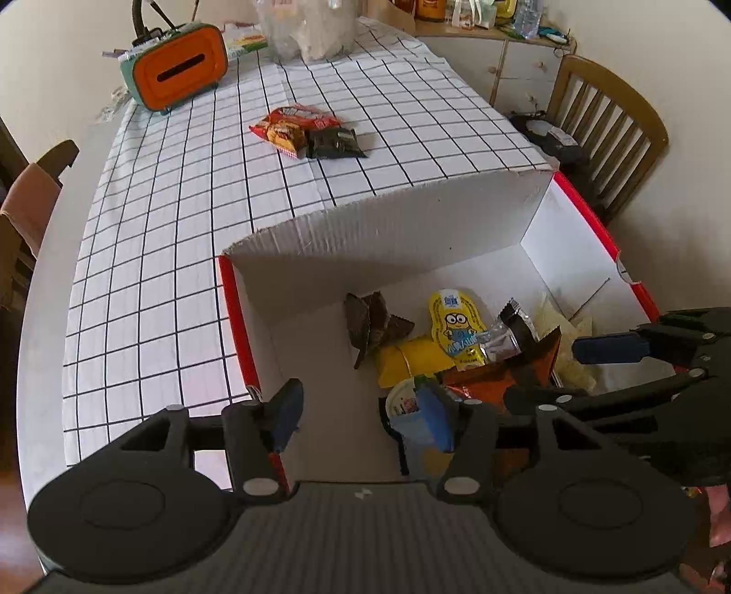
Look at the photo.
Of point [81, 352] and point [502, 103], the shallower in depth is point [81, 352].
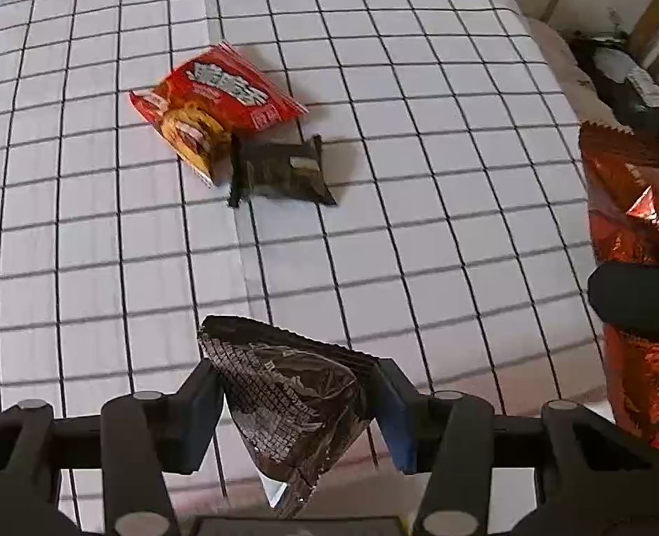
Of point [204, 139] and point [628, 206], the shallower in depth is point [628, 206].
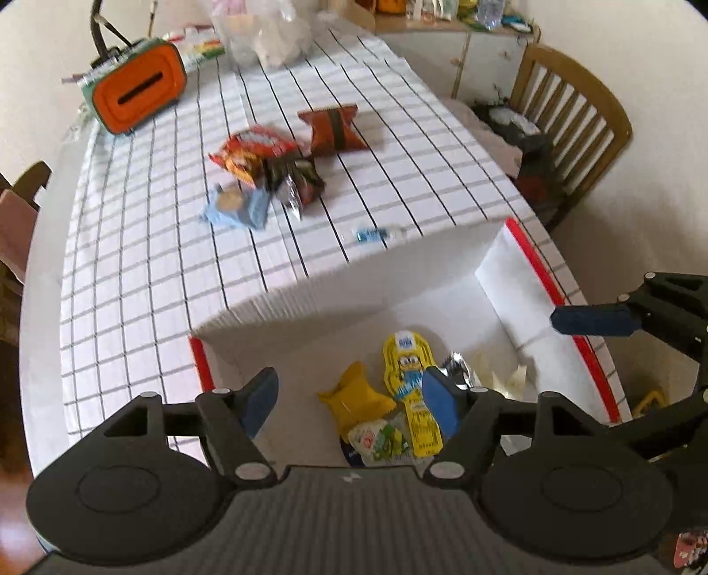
Of point [517, 166] and point [167, 196], the shallower in depth is point [167, 196].
